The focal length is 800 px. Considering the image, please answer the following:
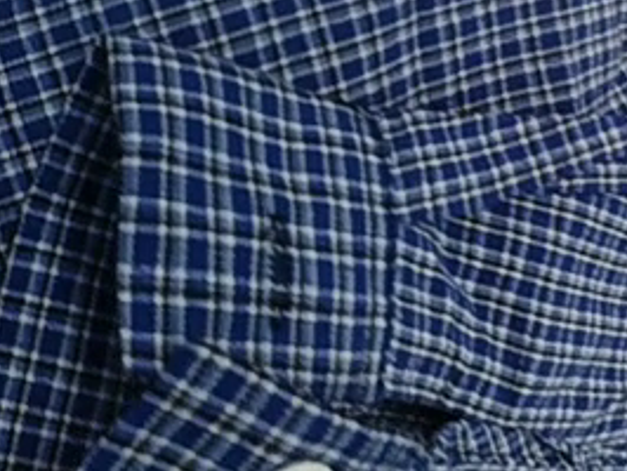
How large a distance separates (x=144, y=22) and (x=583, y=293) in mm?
108

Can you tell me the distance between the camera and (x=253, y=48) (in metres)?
0.14

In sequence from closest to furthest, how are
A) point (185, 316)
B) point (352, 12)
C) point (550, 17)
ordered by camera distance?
1. point (185, 316)
2. point (352, 12)
3. point (550, 17)

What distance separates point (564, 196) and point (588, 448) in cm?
5.9

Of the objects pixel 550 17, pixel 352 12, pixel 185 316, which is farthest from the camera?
pixel 550 17

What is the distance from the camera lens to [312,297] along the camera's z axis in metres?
0.13

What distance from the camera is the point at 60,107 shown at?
0.13 meters

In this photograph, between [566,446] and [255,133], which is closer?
[255,133]

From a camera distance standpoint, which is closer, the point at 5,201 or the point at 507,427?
the point at 5,201

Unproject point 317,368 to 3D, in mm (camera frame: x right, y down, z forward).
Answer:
(1, 22, 130)

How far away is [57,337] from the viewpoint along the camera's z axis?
0.399 feet

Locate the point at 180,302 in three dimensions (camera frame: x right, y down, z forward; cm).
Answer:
(-2.0, 1.0, 12.0)

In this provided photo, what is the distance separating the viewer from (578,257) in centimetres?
16.8

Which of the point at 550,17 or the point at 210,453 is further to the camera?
the point at 550,17

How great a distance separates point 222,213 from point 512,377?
0.07 metres

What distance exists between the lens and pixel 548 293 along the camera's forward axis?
163 millimetres

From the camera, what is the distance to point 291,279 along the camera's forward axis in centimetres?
12.9

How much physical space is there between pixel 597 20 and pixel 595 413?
0.09 meters

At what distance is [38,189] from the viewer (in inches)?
4.89

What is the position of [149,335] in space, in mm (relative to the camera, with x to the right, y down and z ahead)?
(-25, 15, 118)

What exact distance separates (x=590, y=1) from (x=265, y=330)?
0.11 metres

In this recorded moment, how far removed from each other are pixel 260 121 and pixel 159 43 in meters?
0.02

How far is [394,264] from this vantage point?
0.14 meters
